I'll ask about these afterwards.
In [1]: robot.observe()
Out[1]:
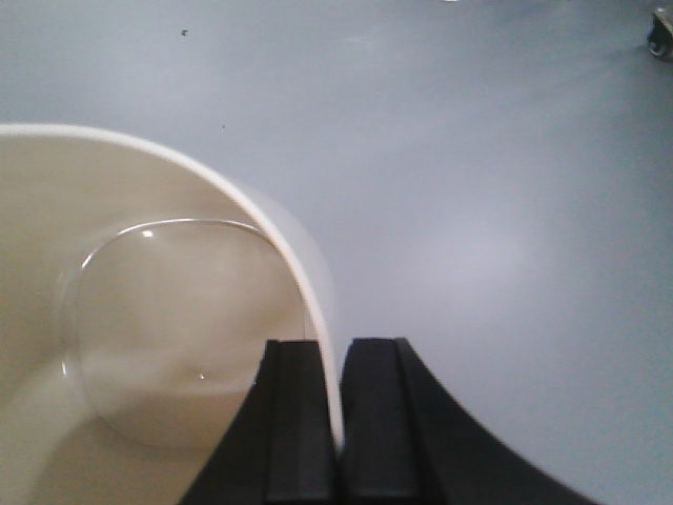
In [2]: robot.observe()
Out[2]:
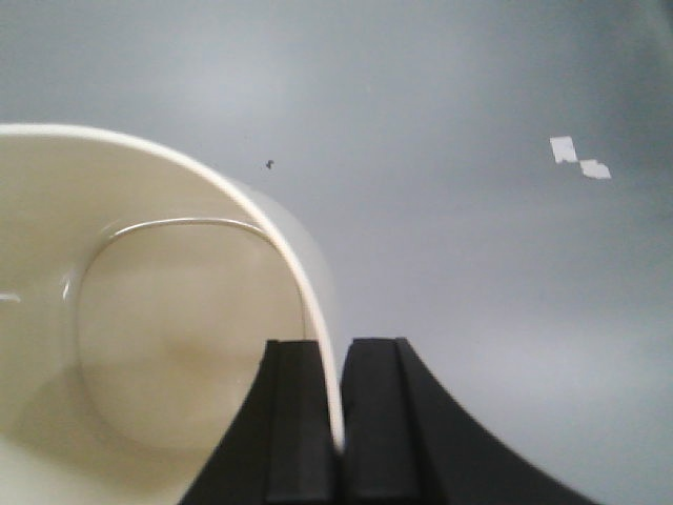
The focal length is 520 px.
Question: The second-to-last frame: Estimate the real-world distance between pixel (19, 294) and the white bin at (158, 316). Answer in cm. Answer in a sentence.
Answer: The Euclidean distance from pixel (19, 294) to the white bin at (158, 316) measures 4.8 cm.

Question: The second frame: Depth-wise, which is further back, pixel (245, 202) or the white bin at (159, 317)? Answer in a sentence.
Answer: As for pixel (245, 202) and the white bin at (159, 317), the farther away is the white bin at (159, 317).

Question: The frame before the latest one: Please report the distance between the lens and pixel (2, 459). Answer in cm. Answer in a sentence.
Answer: The estimated depth of pixel (2, 459) from the camera is 20.9 cm.

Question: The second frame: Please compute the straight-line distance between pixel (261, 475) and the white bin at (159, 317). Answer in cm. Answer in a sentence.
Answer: The estimated distance from the white bin at (159, 317) to pixel (261, 475) is 11.6 cm.

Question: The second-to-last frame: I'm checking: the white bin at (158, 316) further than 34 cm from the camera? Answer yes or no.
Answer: No.

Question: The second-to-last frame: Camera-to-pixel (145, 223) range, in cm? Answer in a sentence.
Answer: The distance between the camera and pixel (145, 223) comes out to 17.5 cm.

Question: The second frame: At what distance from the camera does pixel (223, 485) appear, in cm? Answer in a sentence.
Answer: From where the picture was taken, pixel (223, 485) is about 6.8 cm away.

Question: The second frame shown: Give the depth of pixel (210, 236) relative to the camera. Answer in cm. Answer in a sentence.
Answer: Seen from the camera, pixel (210, 236) lies at a depth of 17.0 cm.

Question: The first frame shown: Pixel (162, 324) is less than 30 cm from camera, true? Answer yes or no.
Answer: Yes.

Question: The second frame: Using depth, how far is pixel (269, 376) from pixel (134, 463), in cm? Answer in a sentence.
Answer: Between pixel (269, 376) and pixel (134, 463), the distance is 10.1 cm.

